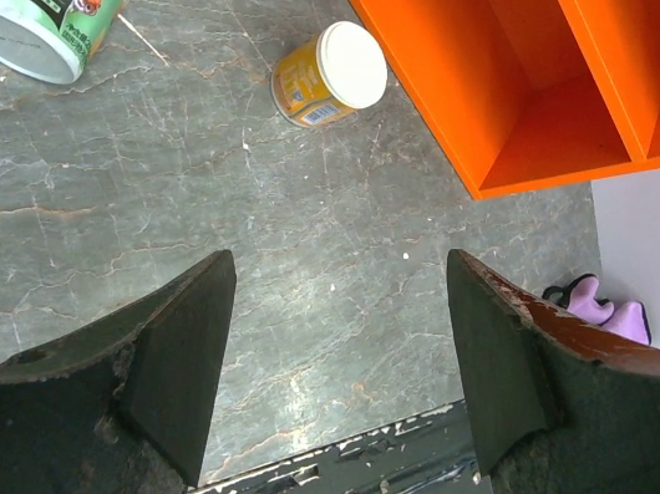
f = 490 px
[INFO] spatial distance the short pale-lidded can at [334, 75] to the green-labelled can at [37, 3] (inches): 7
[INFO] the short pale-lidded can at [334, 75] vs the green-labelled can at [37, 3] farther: short pale-lidded can
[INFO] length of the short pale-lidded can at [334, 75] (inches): 4
